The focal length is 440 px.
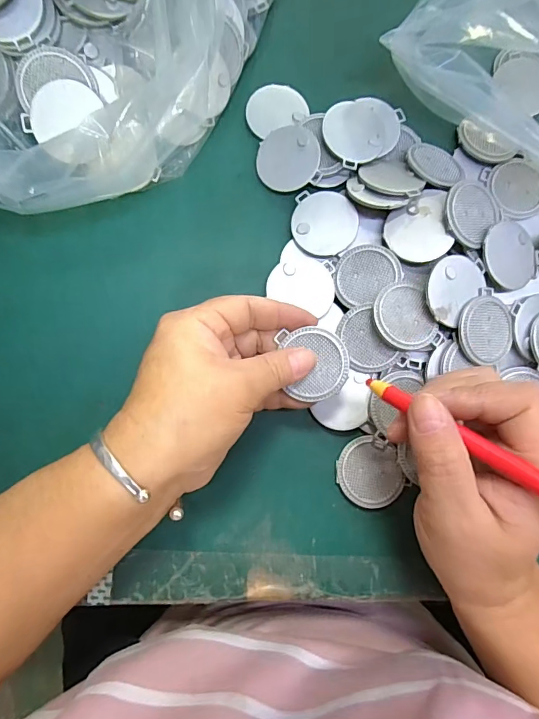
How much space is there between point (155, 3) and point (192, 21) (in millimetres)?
20

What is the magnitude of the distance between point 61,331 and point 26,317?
0.022m

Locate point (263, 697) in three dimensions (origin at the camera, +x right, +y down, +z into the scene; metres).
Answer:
(-0.003, 0.148, 0.190)

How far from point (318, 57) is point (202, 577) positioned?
342 mm

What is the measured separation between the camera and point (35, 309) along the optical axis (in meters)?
0.263

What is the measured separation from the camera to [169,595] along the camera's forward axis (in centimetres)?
24.5

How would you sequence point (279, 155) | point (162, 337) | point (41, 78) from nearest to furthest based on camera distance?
point (162, 337), point (41, 78), point (279, 155)

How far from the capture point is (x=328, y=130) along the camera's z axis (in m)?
0.273

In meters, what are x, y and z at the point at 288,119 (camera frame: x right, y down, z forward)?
(0.013, -0.157, 0.285)

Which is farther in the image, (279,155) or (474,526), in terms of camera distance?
(279,155)

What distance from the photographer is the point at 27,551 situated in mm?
181

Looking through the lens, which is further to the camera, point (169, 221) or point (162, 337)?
point (169, 221)

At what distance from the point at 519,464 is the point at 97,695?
7.53 inches

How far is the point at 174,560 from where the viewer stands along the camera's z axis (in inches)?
9.76

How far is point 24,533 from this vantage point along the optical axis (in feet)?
0.595

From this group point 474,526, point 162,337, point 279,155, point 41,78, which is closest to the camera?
point 474,526

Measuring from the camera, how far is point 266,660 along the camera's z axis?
0.693 ft

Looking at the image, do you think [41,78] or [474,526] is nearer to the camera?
[474,526]

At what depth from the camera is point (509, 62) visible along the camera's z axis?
0.299 meters

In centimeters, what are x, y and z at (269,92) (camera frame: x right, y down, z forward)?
(0.0, -17.5, 28.5)

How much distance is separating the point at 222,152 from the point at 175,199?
0.143ft

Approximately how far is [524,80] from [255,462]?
315 millimetres

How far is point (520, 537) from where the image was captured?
7.07 inches
